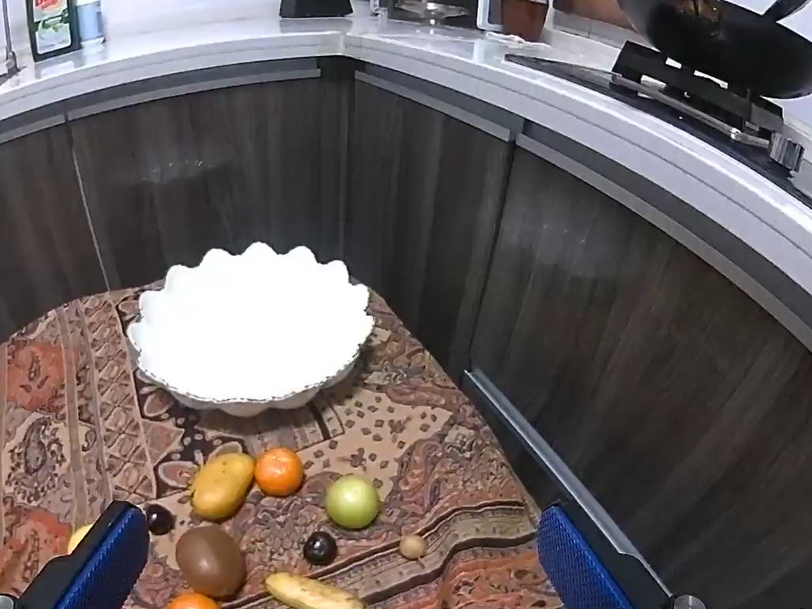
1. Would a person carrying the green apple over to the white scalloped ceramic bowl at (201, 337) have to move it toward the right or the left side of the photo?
Left.
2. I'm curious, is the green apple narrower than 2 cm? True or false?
False.
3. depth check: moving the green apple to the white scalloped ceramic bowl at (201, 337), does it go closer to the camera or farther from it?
Farther.
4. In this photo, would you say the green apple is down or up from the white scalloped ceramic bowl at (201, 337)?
Down.
